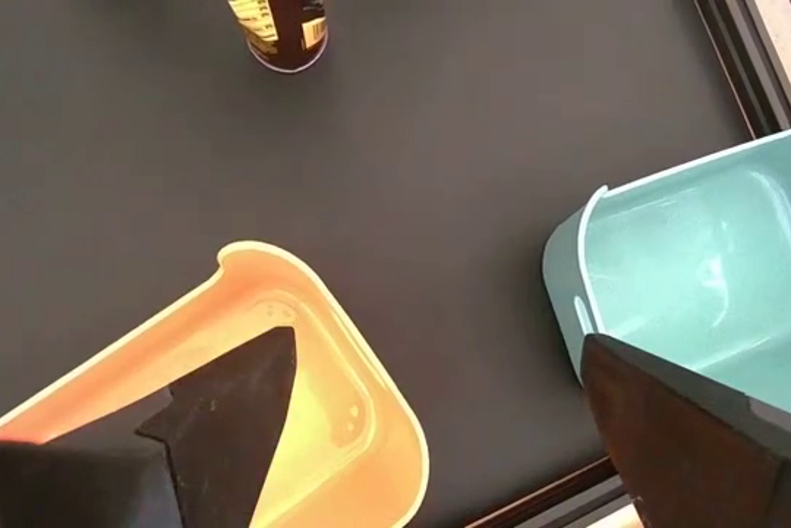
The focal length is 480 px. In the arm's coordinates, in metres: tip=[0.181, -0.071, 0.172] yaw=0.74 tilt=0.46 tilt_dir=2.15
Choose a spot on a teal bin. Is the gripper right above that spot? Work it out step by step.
Teal bin: at (703, 286)
Spot straight below the gripper: (393, 325)
Error right in the image ~ 0.205 m
Error up in the image ~ 0.024 m
Image right, in the arm's axes = (cos(yaw), sin(yaw)) = (cos(0.74), sin(0.74)) = (0.738, 0.674)
Image up, in the arm's axes = (-sin(yaw), cos(yaw)) = (-0.674, 0.738)
Move = error right * image right + error up * image up = 0.205 * (0.738, 0.674) + 0.024 * (-0.674, 0.738) = (0.135, 0.156) m
Target = tip + move = (0.181, -0.071) + (0.135, 0.156) = (0.316, 0.085) m
Distance to move = sqrt(0.135**2 + 0.156**2) = 0.206 m
Lined up (within 0.02 m)? 0.206 >= 0.02, so no
